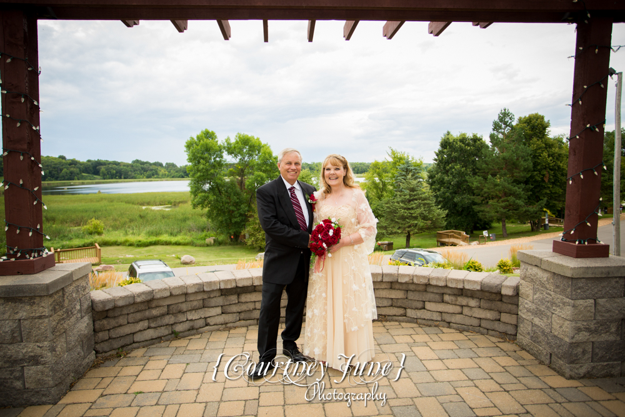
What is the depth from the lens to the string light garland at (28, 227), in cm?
289.8
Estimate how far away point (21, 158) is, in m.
2.852
